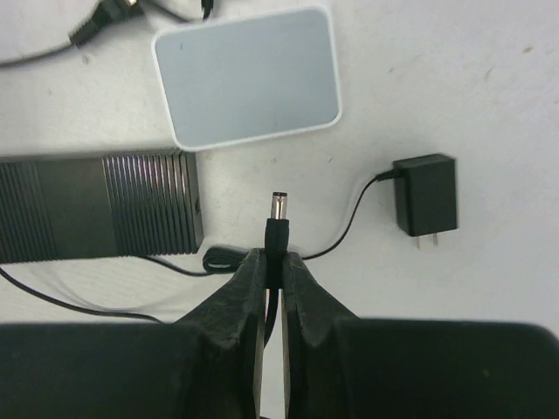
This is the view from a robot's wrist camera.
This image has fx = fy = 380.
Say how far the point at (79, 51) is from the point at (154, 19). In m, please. roughly 0.050 meters
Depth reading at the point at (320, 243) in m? roughly 0.278 meters
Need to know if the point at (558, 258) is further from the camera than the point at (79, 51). yes
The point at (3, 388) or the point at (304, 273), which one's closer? the point at (3, 388)
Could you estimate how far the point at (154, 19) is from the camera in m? roughly 0.228 meters
